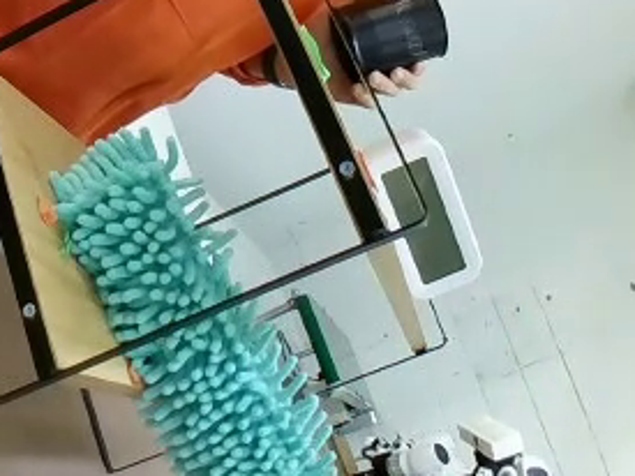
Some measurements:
closer one (pixel <506, 407>, pixel <243, 169>)	pixel <243, 169>
camera depth of pixel <504, 326>	3.5 meters
distance camera to pixel <576, 467>	3.4 meters
pixel <506, 407> distance from pixel <243, 169>	1.6 meters
pixel <483, 98> vs pixel <123, 474> nearer camera	pixel <123, 474>
pixel <483, 98> to pixel <504, 326> dist	1.0 meters
pixel <578, 396> camera distance	3.4 meters
3D distance between pixel <576, 467> and pixel <123, 474>	3.0 meters
